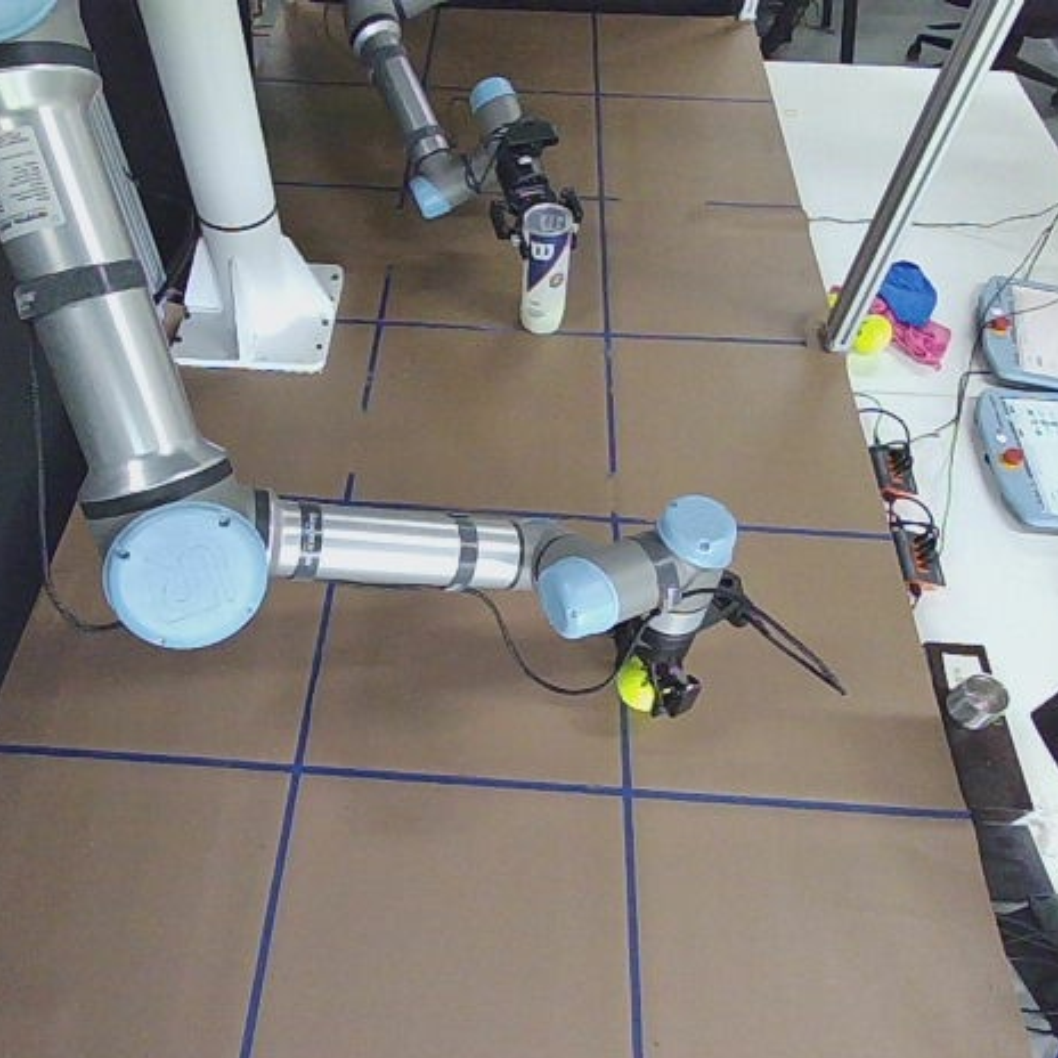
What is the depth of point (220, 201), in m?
1.232
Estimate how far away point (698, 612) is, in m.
0.876
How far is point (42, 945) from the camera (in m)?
0.914
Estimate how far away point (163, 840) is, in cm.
97.7
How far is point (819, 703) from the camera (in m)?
1.071
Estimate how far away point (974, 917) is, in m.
0.929
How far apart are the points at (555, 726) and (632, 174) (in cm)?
124.3
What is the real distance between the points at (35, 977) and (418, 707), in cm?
50.2
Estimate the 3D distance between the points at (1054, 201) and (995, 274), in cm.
32.2
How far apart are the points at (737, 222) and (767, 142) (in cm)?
32.4
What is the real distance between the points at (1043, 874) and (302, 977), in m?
0.890
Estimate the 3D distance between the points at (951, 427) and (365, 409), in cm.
102.6
